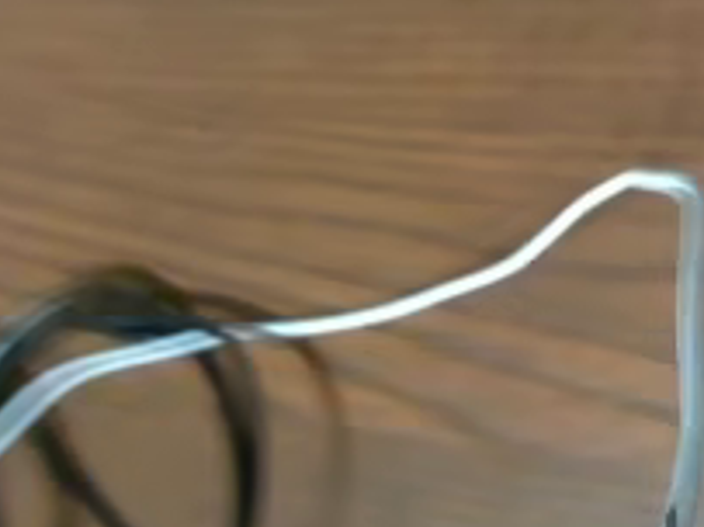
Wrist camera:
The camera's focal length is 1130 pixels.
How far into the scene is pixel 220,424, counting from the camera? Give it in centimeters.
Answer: Approx. 38.6 centimeters.
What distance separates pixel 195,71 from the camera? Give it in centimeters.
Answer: Approx. 40.7 centimeters.
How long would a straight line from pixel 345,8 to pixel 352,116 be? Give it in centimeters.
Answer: Approx. 3.5 centimeters.
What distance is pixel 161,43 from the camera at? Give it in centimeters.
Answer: Approx. 41.9 centimeters.
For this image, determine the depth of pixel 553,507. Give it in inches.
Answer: Approx. 12.0 inches.
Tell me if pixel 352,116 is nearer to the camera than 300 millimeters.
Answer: No.
